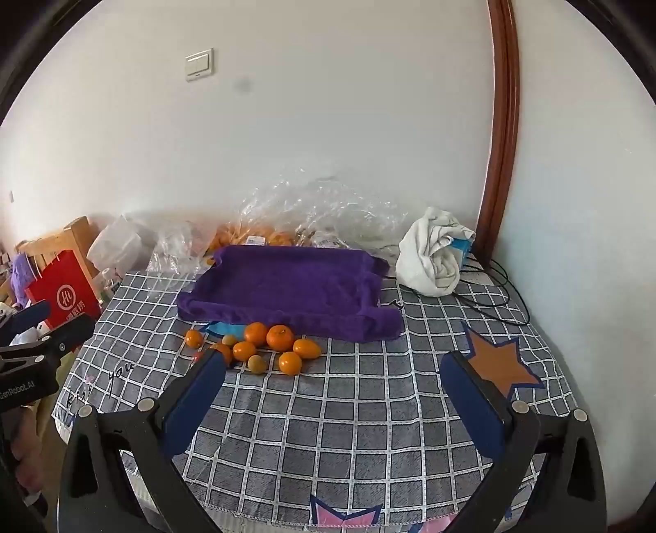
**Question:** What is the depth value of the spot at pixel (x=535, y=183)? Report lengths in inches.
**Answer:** It's 16.6 in away.

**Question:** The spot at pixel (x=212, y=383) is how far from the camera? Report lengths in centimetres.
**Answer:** Its depth is about 9.4 cm.

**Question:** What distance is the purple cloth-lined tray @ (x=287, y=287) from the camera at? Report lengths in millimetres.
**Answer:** The purple cloth-lined tray @ (x=287, y=287) sits about 498 mm away.

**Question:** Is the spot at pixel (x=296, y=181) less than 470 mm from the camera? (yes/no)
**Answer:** No.

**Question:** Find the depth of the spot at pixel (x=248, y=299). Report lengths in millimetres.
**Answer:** I'd say 466 mm.

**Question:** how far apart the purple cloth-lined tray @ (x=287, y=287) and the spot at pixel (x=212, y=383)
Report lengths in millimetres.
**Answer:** Approximately 407 mm.

